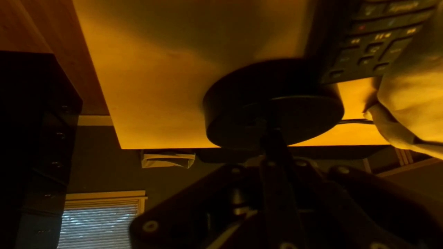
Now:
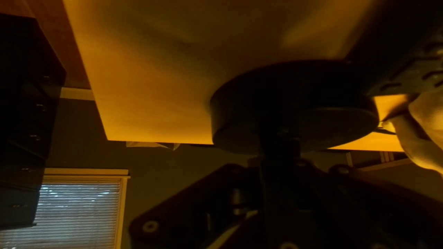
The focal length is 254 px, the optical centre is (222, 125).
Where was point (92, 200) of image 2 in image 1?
[112, 226]
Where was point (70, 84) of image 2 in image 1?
[86, 112]
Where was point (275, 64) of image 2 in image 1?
[247, 65]
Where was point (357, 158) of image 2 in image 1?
[374, 163]
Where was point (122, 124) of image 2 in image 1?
[133, 132]
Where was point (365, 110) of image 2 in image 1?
[324, 95]
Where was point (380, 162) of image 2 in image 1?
[399, 165]
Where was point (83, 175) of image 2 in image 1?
[102, 199]
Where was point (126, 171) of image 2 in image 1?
[143, 191]
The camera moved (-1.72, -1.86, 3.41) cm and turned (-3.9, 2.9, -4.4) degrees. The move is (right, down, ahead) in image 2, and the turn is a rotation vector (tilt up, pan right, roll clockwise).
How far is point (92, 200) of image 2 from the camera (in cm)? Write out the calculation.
In image 1: (112, 226)
Lens distortion: small
With the camera's turn undone = (112, 226) rotated by (3.9, -2.9, 4.4) degrees = (92, 200)
Disparity in x = 92 − 92 = 0 px, too small to triangulate
Estimated depth ≈ 204.5 cm
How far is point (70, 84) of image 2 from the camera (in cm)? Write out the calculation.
In image 1: (86, 112)
Lens distortion: small
With the camera's turn undone = (86, 112) rotated by (3.9, -2.9, 4.4) degrees = (70, 83)
Disparity in y = 83 − 84 = -1 px, too small to triangulate
Estimated depth ≈ 214.8 cm
